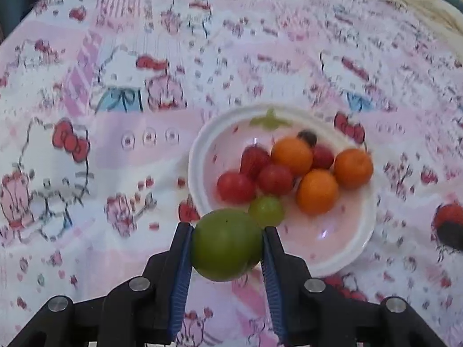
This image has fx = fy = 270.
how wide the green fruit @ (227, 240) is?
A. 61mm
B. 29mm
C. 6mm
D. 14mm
B.
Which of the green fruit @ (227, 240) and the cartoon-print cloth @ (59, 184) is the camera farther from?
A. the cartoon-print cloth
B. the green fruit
A.
